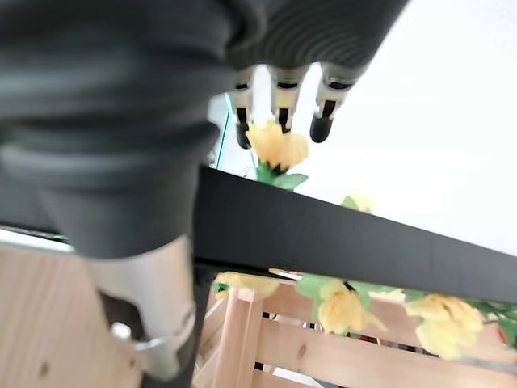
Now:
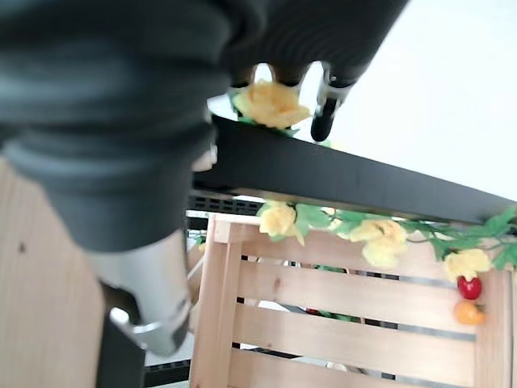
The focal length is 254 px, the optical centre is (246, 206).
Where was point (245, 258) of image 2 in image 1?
[267, 315]
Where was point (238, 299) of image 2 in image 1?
[256, 365]
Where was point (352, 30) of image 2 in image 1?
on the gripper
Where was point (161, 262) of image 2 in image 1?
on the gripper
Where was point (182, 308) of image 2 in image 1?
on the gripper
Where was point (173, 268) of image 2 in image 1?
on the gripper
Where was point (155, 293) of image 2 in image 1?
on the gripper
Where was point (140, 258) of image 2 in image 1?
on the gripper
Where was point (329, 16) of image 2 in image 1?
on the gripper
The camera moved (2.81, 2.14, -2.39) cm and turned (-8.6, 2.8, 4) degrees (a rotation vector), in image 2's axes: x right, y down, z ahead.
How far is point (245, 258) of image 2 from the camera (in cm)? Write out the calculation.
In image 1: (267, 315)
Lens distortion: small
Corrected for the turn = (267, 315) rotated by (8.6, -2.8, -4) degrees = (260, 271)
Shift in x = 260 - 245 = 15 px
Pixels from centre = 260 - 246 = 14 px
Depth = (focal length * move right - pixels from centre * move ahead) / shift = (254 * 2.81 - 14 * (-2.39)) / 15 = (713.74 - (-33.46)) / 15 = 747.2 / 15 = 49.8 cm
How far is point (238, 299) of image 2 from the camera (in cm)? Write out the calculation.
In image 1: (256, 365)
Lens distortion: small
Corrected for the turn = (256, 365) rotated by (8.6, -2.8, -4) degrees = (252, 315)
Shift in y = 315 - 299 = 16 px
Pixels from centre = 315 - 206 = 109 px
Depth = (focal length * move down - pixels from centre * move ahead) / shift = (254 * 2.14 - 109 * (-2.39)) / 16 = (543.56 - (-260.51)) / 16 = 804.07 / 16 = 50.3 cm
